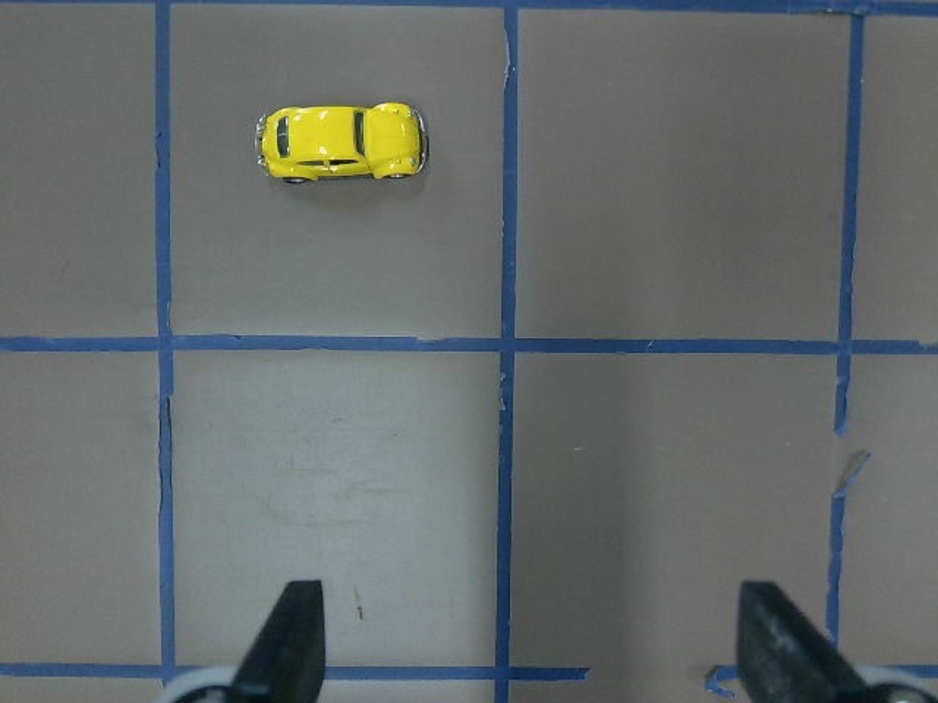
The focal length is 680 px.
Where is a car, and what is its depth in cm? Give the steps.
Location: (304, 142)
Edges: (257, 146), (427, 139)
Apparent span = √((427 - 257)² + (146 - 139)²) = 170 px
Physical span ≈ 11.3 cm
Distance = focal length · physical span / apparent span = 680 · 11.3 / 170 = 45.2 cm
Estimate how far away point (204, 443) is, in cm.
48.3
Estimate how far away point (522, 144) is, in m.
0.47
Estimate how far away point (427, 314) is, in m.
0.48
